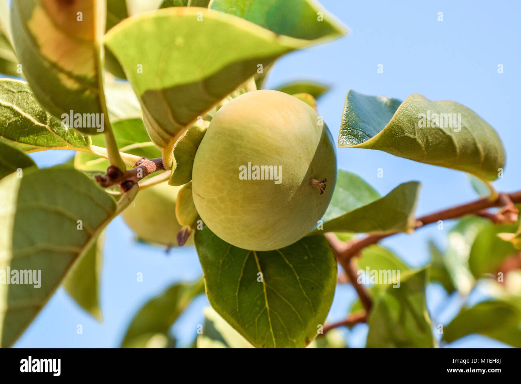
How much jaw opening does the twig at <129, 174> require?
Approximately 5 millimeters.
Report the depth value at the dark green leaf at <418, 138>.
Maybe 234 millimeters.
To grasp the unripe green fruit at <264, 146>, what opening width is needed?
49 millimeters or so.
